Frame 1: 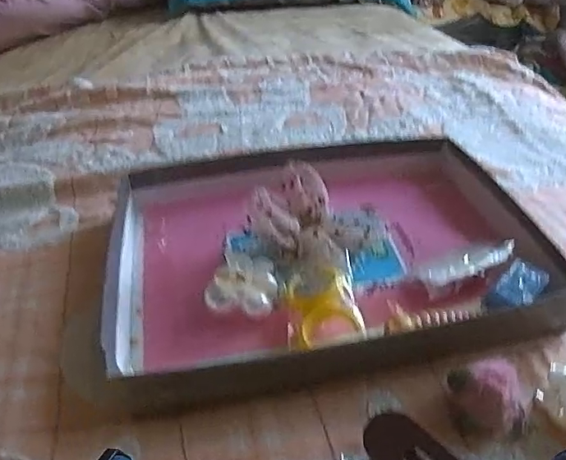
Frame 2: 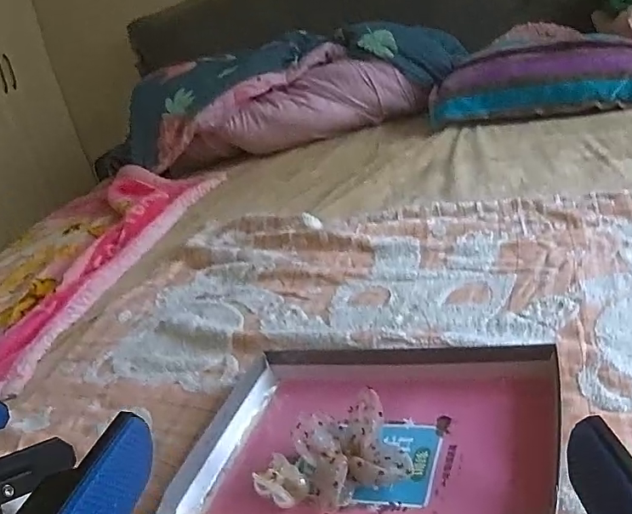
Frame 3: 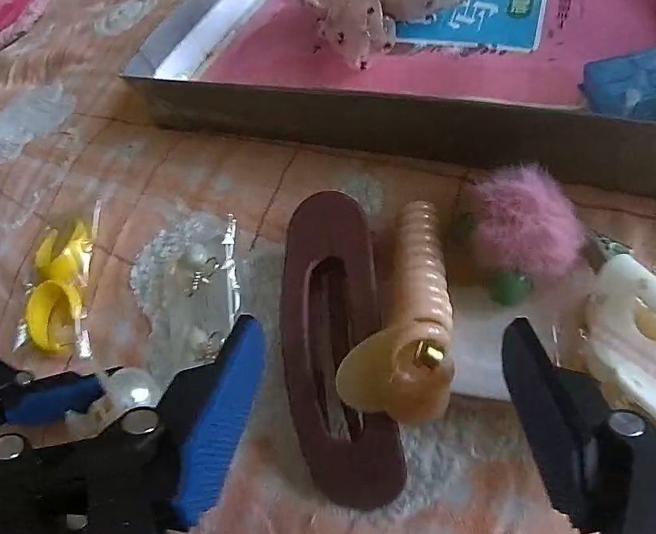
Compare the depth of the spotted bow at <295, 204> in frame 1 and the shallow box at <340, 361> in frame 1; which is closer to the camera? The shallow box.
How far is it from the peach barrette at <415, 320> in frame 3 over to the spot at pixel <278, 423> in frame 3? 66mm.
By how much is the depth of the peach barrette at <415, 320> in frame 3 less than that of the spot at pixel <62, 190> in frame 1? 343mm.
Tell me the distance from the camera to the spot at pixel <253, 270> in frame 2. 796mm.
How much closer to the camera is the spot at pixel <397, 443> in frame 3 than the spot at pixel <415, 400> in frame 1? 135mm.
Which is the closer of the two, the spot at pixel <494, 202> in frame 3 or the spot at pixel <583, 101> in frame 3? The spot at pixel <494, 202> in frame 3.
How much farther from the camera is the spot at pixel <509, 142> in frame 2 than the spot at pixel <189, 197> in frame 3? 822mm.
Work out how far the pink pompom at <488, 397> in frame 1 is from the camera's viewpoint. 242mm.
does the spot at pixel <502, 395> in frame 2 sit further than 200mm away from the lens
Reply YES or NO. YES.
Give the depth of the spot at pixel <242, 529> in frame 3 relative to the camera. 150mm.
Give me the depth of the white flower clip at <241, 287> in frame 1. 314mm.
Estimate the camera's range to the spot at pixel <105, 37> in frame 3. 357mm.
